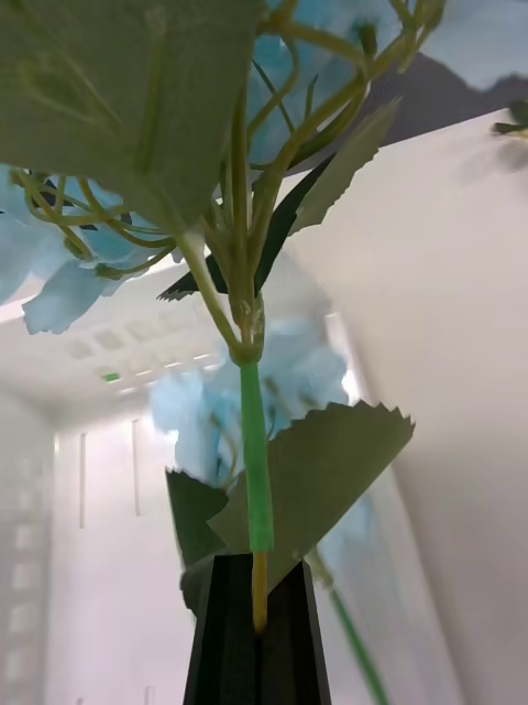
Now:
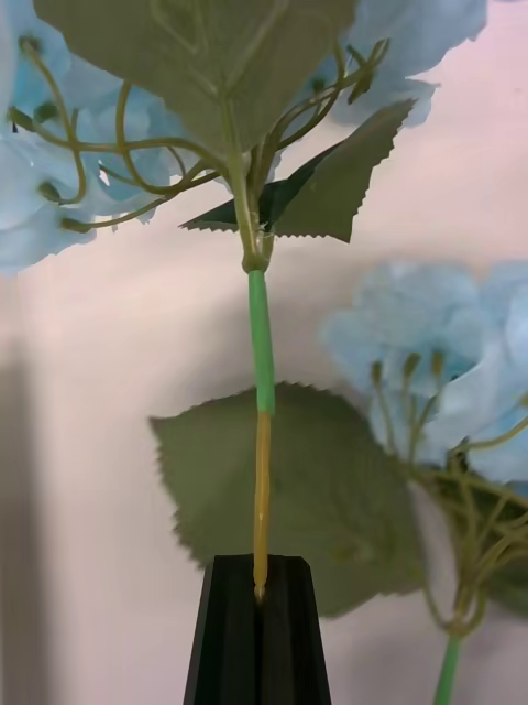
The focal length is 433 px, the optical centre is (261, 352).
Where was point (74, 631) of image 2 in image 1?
[426, 514]
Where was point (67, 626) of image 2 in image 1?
[421, 511]
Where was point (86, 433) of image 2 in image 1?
[412, 395]
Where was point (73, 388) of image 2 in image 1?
[397, 364]
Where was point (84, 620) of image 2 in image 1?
[432, 509]
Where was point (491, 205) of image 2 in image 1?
out of view
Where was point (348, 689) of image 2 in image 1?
out of view
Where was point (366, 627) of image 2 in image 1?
out of view
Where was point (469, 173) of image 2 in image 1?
out of view
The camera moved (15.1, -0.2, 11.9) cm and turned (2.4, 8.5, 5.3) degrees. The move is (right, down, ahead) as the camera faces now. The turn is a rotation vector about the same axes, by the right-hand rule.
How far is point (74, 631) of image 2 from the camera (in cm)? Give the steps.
Match in image 1: (426, 514)
Lens distortion: small
Corrected for the turn = (426, 514) rotated by (-2.4, -8.5, -5.3) degrees = (372, 514)
Disparity in x = 372 − 74 = 298 px
Pixels from centre = 372 − 261 = 111 px
Depth = (focal length × move right − pixels from centre × move ahead) ÷ disparity = (433 × 15.1 − 111 × 11.9) ÷ 298 = (6538.3 − 1320.9) ÷ 298 = 5217.4 ÷ 298 = 17.5 cm
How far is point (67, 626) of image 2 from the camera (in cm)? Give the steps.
Match in image 1: (421, 511)
Lens distortion: small
Corrected for the turn = (421, 511) rotated by (-2.4, -8.5, -5.3) degrees = (367, 512)
Disparity in x = 367 − 67 = 300 px
Pixels from centre = 367 − 261 = 106 px
Depth = (focal length × move right − pixels from centre × move ahead) ÷ disparity = (433 × 15.1 − 106 × 11.9) ÷ 300 = (6538.3 − 1261.4) ÷ 300 = 5276.9 ÷ 300 = 17.6 cm
